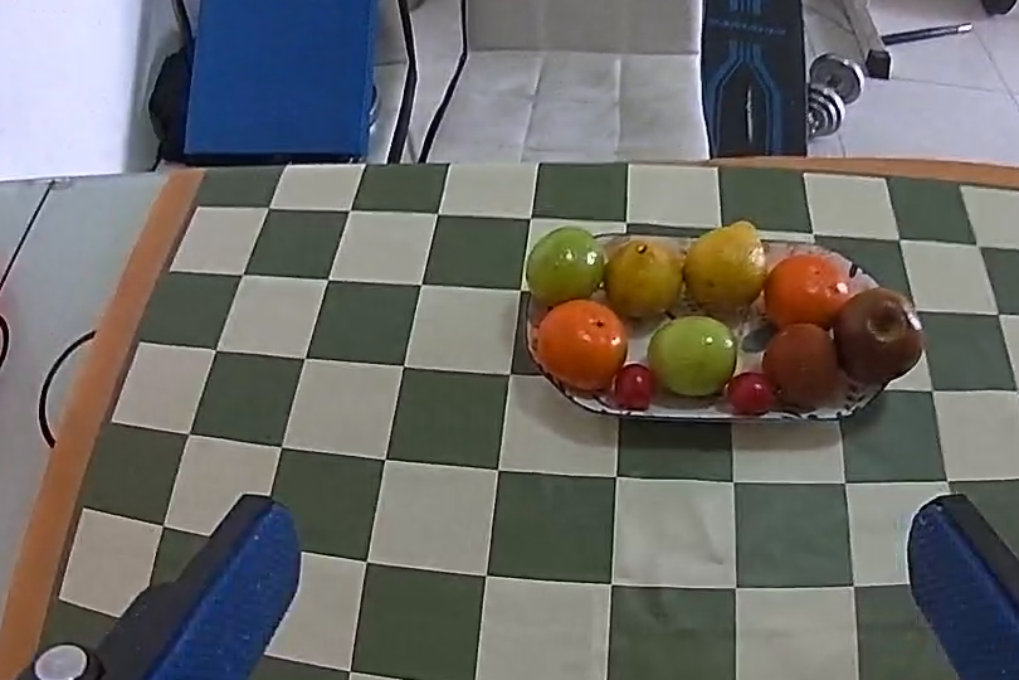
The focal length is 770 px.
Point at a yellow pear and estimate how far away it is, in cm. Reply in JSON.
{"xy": [730, 261], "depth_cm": 53.5}
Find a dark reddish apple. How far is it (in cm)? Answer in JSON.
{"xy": [877, 335], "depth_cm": 48.1}
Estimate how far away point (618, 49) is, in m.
1.25
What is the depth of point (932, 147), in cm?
176.0
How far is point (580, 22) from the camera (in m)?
1.22
